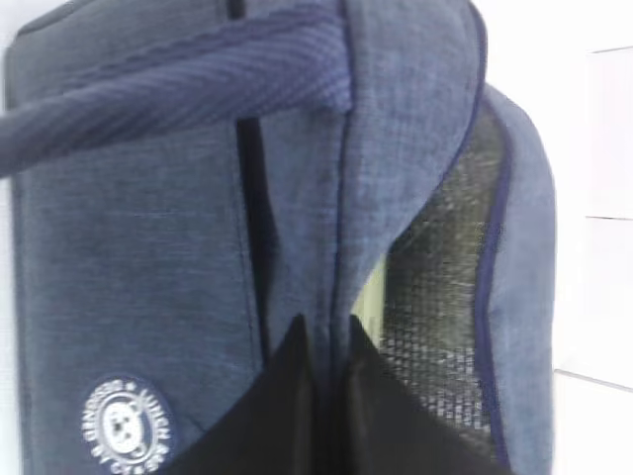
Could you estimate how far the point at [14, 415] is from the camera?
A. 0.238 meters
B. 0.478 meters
A. 0.238 meters
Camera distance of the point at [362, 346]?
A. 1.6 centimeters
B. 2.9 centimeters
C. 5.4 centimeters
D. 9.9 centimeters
D. 9.9 centimeters
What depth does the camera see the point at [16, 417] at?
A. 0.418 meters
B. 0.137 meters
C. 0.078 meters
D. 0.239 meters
D. 0.239 meters
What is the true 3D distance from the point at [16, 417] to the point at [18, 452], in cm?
1.9 centimeters
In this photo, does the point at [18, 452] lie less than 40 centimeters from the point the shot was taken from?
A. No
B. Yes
B. Yes
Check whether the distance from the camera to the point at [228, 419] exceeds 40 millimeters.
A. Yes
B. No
A. Yes
